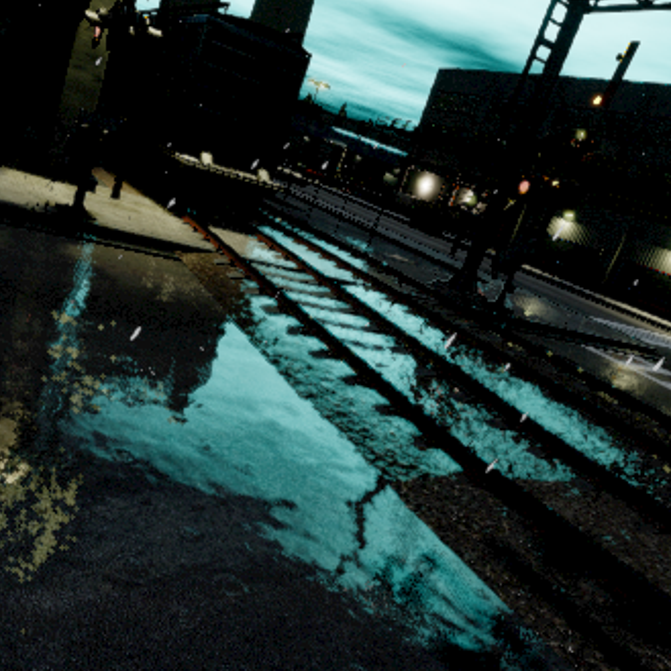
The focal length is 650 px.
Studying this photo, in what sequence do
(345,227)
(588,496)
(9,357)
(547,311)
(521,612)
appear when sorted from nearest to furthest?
(521,612), (9,357), (588,496), (547,311), (345,227)

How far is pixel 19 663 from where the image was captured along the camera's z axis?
3.09m

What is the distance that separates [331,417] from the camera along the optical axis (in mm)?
7672

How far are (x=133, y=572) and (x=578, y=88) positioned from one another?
196 feet

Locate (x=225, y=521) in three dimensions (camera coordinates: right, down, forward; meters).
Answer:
(-0.86, 1.41, 4.92)

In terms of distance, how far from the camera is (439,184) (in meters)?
67.1

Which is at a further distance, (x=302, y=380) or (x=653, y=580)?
(x=302, y=380)

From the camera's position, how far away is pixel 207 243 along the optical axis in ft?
46.2

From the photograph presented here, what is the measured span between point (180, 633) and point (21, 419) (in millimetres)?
2473

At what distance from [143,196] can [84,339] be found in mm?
11530

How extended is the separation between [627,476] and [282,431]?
5220 mm

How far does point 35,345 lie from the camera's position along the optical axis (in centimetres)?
660

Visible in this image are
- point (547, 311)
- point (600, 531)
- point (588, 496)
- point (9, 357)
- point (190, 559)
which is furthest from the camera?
point (547, 311)

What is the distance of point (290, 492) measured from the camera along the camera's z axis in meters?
5.70

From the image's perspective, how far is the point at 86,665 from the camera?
324 centimetres

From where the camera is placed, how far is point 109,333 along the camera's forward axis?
303 inches

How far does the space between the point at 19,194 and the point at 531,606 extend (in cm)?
1149

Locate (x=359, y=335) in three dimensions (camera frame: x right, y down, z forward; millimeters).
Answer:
(365, -1, 11388)

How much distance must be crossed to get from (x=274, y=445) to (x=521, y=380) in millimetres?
6906

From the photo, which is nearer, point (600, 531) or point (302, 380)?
point (600, 531)

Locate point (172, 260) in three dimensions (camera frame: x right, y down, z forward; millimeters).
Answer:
(-3277, -1495, 12629)

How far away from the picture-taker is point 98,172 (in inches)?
795

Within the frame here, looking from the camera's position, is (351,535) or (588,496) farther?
(588,496)
